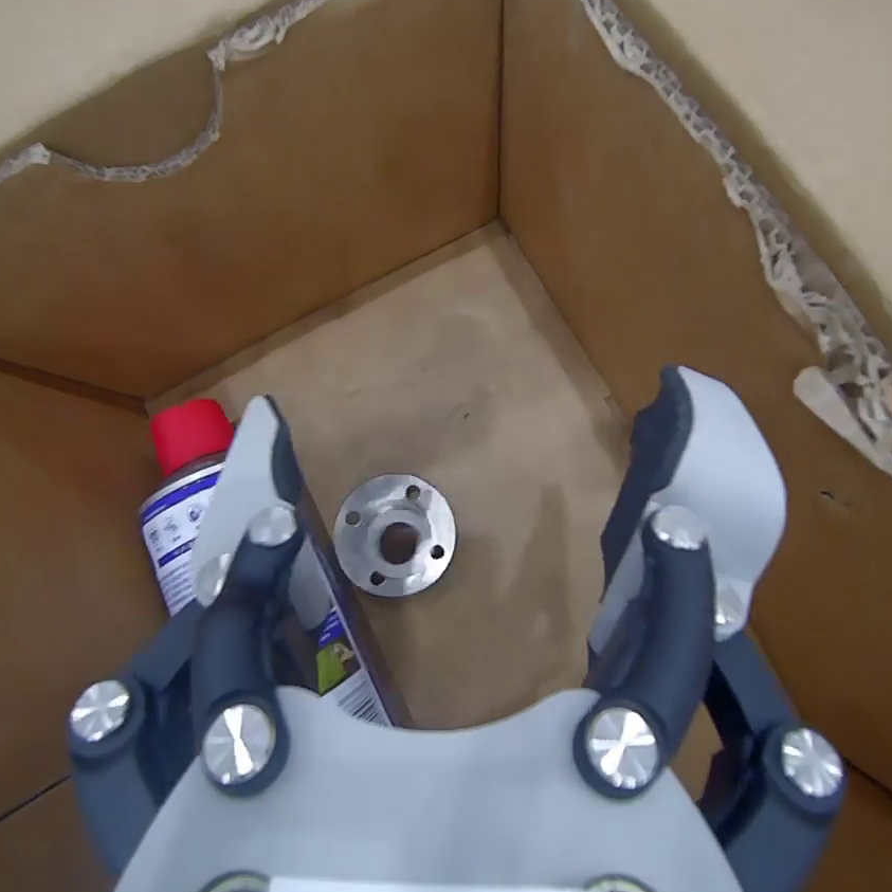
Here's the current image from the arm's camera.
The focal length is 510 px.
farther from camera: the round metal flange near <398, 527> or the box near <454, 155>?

The round metal flange, by depth.

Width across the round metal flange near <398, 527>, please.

Just about 60 millimetres.

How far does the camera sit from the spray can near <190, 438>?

Roughly 211 millimetres.

